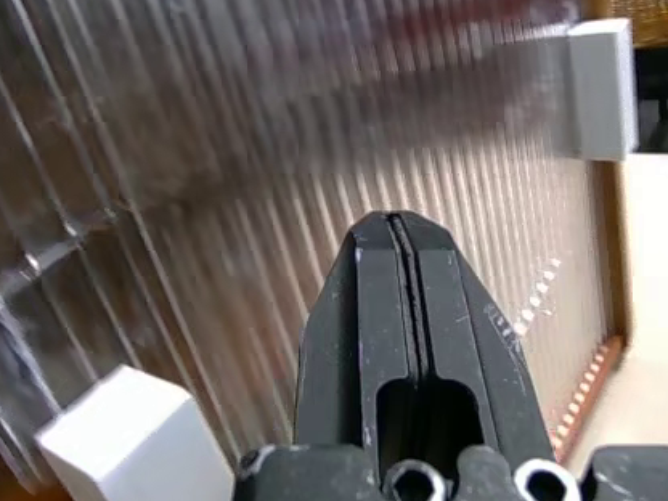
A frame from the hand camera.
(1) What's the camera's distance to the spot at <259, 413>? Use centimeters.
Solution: 15 cm
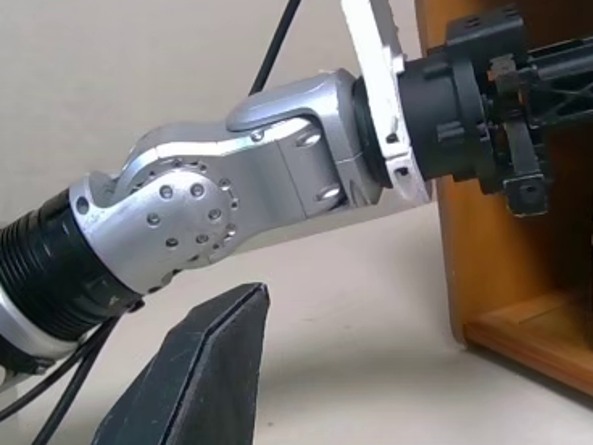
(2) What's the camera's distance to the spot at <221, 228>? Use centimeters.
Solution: 25 cm
